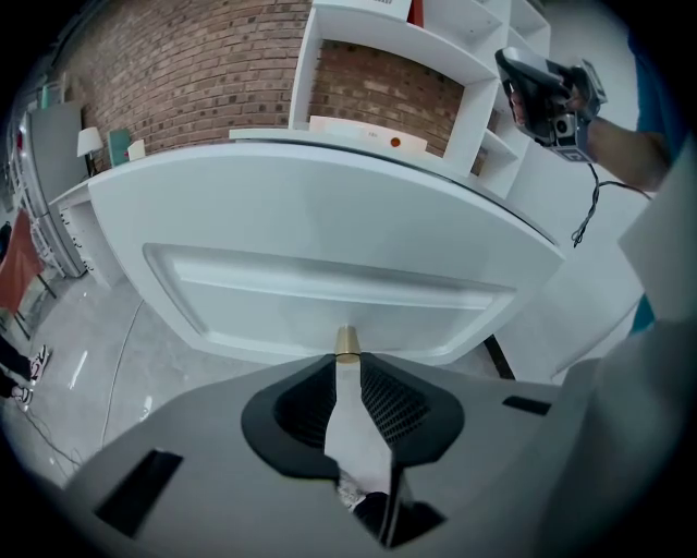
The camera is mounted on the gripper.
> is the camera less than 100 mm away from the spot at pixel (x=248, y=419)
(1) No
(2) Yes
2
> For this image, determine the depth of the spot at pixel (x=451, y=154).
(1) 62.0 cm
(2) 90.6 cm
1
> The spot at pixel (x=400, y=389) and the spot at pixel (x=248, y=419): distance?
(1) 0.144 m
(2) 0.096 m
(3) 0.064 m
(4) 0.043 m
3
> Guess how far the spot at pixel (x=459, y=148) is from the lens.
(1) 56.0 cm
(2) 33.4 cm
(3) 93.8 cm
1
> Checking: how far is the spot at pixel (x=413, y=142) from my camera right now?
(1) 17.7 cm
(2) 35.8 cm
2
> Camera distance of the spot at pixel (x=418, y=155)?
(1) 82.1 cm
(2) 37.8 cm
2
